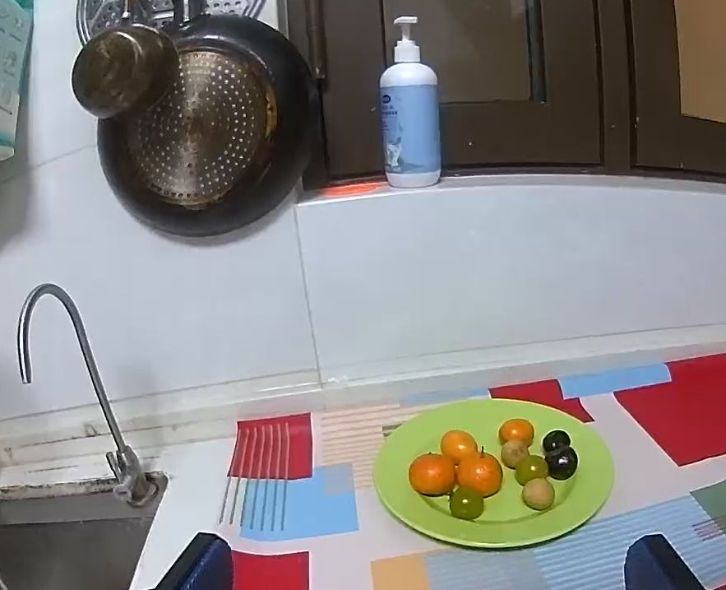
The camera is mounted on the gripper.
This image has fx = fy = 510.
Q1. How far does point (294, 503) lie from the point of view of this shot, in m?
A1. 0.434

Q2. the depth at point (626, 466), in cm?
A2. 41.4

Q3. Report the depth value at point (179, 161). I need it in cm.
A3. 44.6

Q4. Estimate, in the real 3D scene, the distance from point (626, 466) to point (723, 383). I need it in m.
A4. 0.237

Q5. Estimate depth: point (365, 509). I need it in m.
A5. 0.412

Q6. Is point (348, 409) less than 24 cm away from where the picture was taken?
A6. No.

